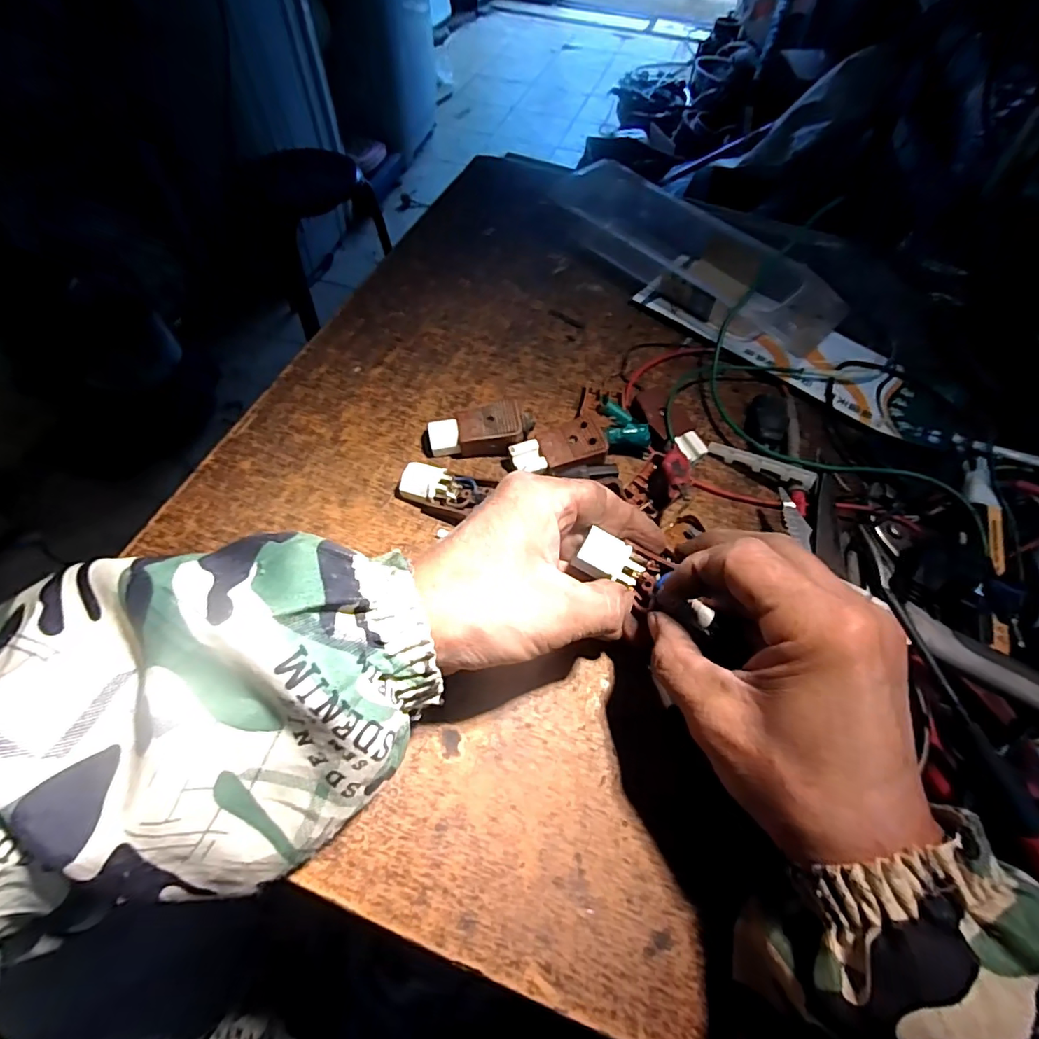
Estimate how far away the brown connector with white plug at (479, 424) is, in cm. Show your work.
Edges: (426, 447), (532, 420)
True size ≈ 7.0 cm
Size in the image = √((532 - 426)² + (447 - 420)²) = 109 px
Focal length ≈ 520 px
Depth = focal length · true size / size in the image = 520 · 7.0 / 109 = 33.4 cm
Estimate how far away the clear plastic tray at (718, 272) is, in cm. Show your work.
Edges: (559, 186), (829, 335)
True size ≈ 25.0 cm
Size in the image = √((829 - 559)² + (335 - 186)²) = 308 px
Depth = focal length · true size / size in the image = 520 · 25.0 / 308 = 42.2 cm
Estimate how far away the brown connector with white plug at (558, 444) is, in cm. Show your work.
Edges: (510, 458), (605, 434)
True size ≈ 6.3 cm
Size in the image = √((605 - 510)² + (458 - 434)²) = 98 px
Depth = focal length · true size / size in the image = 520 · 6.3 / 98 = 33.4 cm
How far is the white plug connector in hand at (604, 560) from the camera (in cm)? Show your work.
Edges: (580, 545), (641, 577)
True size ≈ 3.4 cm
Size in the image = √((641 - 580)² + (577 - 545)²) = 69 px
Depth = focal length · true size / size in the image = 520 · 3.4 / 69 = 25.6 cm
